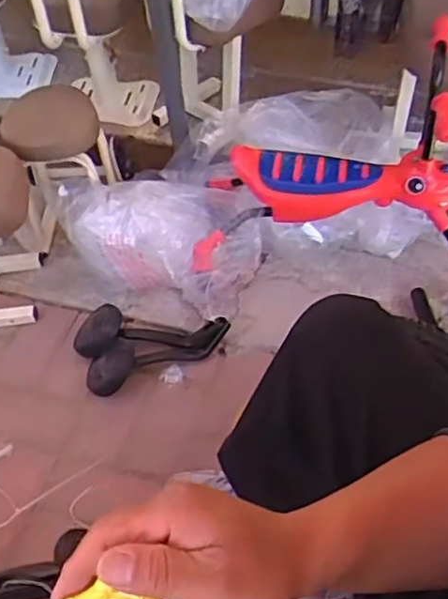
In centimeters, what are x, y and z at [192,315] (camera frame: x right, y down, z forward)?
(-6.1, 3.3, 130.1)

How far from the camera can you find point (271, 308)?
4.307 ft

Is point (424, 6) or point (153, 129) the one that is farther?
point (153, 129)

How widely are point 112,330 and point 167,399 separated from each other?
16.5 cm

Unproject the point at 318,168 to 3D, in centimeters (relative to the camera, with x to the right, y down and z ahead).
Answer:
(17.4, -24.1, 124.0)

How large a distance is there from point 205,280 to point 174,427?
27.2 cm

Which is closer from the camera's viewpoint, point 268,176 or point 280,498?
point 280,498

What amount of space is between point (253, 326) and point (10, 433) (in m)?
0.484

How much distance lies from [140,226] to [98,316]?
18.7 centimetres

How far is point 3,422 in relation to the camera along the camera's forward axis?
1173mm

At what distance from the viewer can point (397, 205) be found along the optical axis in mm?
1262

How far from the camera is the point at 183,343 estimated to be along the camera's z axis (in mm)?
1246

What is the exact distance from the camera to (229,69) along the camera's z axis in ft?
4.548

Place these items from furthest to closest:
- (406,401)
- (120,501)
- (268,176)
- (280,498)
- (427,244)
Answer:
1. (427,244)
2. (268,176)
3. (120,501)
4. (280,498)
5. (406,401)

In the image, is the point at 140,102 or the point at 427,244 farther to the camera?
the point at 140,102

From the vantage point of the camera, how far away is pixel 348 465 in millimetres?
666

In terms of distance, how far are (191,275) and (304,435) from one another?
62.2 cm

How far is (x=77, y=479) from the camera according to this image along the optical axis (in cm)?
109.0

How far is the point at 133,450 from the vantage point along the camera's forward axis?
3.689ft

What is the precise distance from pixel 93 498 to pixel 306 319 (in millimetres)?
573

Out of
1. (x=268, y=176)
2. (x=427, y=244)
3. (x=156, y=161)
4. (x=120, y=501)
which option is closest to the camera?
(x=120, y=501)

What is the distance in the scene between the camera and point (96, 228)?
1.232m

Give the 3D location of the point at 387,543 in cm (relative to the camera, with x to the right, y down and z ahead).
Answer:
(9.9, 14.7, 39.3)
